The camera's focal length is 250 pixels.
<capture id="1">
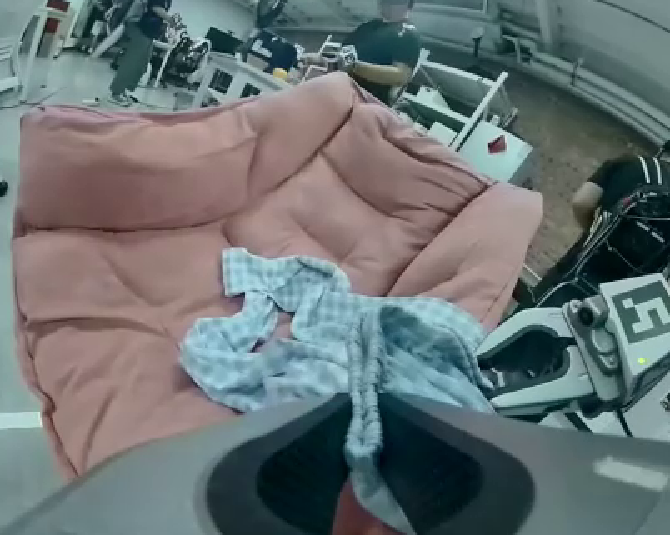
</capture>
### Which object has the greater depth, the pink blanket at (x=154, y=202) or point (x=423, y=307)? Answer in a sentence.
In terms of distance to the camera, between the pink blanket at (x=154, y=202) and point (x=423, y=307) the larger belongs to the pink blanket at (x=154, y=202).

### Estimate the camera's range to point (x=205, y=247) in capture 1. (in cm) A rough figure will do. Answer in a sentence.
Point (x=205, y=247) in capture 1 is at a depth of 45 centimetres.

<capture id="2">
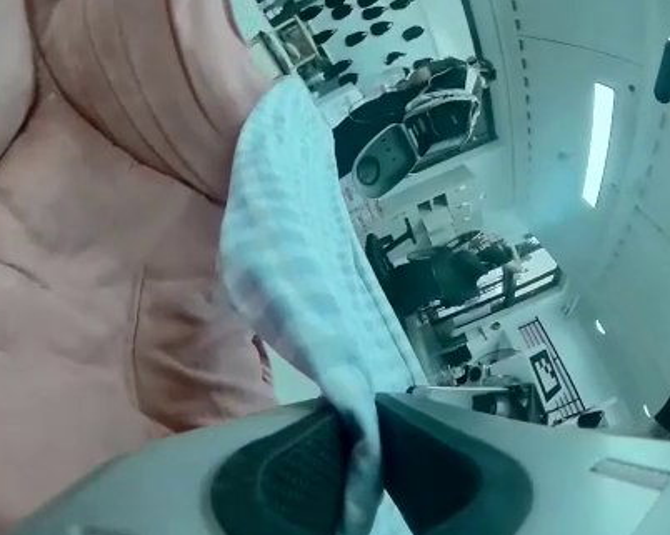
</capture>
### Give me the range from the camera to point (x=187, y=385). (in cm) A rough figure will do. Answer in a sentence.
In this image, the depth of point (x=187, y=385) is roughly 21 centimetres.

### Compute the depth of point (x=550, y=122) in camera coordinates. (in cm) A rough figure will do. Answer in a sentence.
As far as I can tell, point (x=550, y=122) is 223 centimetres from the camera.

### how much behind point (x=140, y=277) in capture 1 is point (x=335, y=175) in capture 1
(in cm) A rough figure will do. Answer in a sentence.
Depth-wise, point (x=335, y=175) in capture 1 exceeds point (x=140, y=277) in capture 1 by 23 centimetres.

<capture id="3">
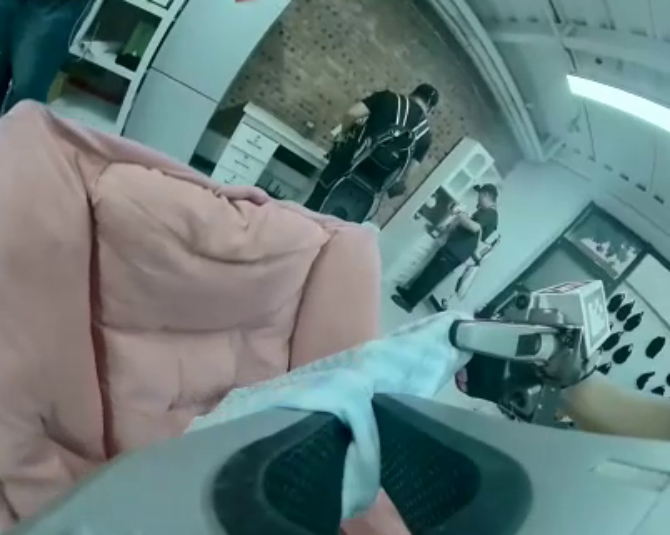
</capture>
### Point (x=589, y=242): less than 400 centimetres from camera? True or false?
true

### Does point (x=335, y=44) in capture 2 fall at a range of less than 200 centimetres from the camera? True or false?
false

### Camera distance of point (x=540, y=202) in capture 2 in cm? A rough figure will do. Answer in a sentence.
Looking through the camera, point (x=540, y=202) in capture 2 is about 318 centimetres away.

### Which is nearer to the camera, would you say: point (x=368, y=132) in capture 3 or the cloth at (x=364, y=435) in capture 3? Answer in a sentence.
Out of point (x=368, y=132) in capture 3 and the cloth at (x=364, y=435) in capture 3, closest to the camera is the cloth at (x=364, y=435) in capture 3.

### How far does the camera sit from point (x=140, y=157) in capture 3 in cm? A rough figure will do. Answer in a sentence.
Point (x=140, y=157) in capture 3 appears at a camera distance of 25 centimetres.

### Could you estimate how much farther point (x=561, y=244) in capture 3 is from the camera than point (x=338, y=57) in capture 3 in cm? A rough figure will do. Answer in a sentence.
The front-to-back separation from point (x=338, y=57) in capture 3 back to point (x=561, y=244) in capture 3 is 68 centimetres.

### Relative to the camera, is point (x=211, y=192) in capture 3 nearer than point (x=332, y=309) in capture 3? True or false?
true

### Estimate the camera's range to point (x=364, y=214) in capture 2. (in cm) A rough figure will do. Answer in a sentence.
Seen from the camera, point (x=364, y=214) in capture 2 lies at a depth of 330 centimetres.

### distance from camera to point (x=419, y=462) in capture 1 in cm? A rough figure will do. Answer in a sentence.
As far as I can tell, point (x=419, y=462) in capture 1 is 7 centimetres from the camera.

